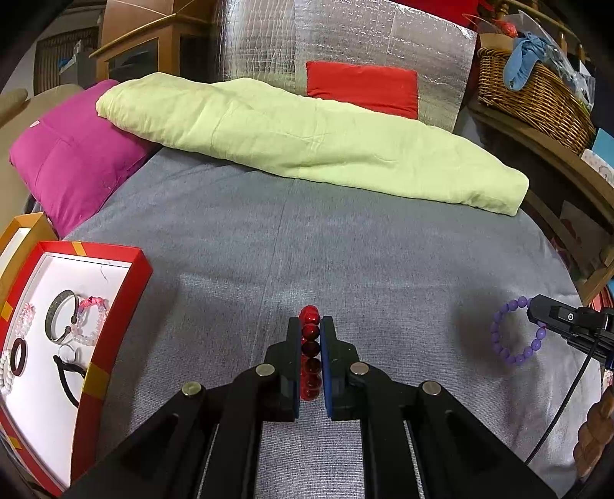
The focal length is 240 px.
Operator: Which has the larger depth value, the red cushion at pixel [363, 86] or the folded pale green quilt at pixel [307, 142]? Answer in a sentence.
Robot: The red cushion is further.
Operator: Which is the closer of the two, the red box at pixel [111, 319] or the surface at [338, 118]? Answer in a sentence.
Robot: That would be the red box at pixel [111, 319].
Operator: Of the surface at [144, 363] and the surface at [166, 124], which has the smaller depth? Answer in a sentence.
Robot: The surface at [144, 363] is nearer the lens.
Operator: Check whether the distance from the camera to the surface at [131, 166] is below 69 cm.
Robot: Yes
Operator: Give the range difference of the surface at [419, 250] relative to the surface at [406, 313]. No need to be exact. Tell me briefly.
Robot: Something like 6 cm.
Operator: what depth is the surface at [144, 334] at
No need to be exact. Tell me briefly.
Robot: Estimated at 16 cm.
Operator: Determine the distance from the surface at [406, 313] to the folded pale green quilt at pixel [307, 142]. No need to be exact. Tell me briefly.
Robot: Best guess: 27 cm.
